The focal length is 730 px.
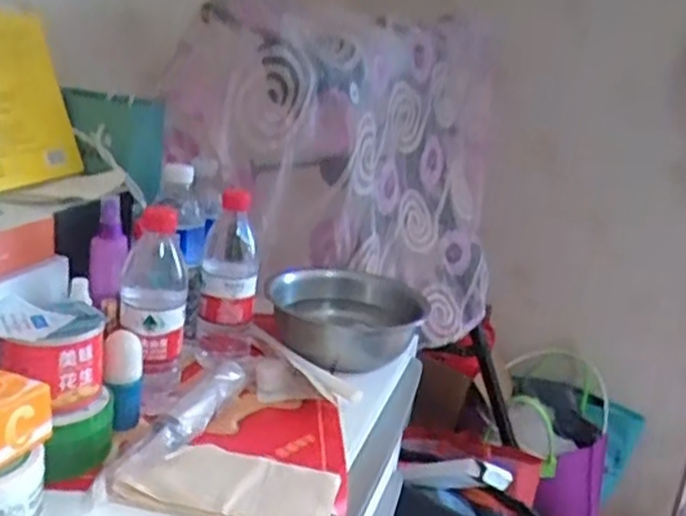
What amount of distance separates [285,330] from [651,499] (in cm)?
137.4

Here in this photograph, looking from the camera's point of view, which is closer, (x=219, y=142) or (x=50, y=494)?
(x=50, y=494)

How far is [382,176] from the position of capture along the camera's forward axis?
3.366ft

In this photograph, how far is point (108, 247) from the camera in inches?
27.77

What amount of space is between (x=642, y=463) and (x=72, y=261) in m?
1.534

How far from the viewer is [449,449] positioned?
1.521 m

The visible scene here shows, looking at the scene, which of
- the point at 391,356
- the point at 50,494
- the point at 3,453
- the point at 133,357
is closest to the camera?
the point at 3,453

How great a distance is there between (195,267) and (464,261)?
1.905 ft

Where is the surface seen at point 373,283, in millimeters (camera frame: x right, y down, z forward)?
(41, 34, 990)

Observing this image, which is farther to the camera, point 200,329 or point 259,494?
point 200,329

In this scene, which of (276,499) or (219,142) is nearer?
(276,499)

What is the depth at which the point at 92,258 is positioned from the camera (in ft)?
2.301

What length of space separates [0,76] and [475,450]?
1.190 m

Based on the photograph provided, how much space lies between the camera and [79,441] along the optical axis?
60.1cm

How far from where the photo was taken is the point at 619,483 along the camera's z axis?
1764 millimetres

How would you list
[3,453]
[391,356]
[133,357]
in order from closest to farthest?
[3,453], [133,357], [391,356]

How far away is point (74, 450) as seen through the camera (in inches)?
23.62

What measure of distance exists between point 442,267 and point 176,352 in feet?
2.019

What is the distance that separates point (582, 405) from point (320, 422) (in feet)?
4.125

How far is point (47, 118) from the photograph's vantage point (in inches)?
31.14

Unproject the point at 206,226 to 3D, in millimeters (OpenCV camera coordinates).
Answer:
(-156, -36, 831)

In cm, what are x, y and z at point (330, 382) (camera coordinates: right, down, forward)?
(-1.3, 13.5, 78.9)

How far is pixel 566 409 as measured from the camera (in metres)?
1.845
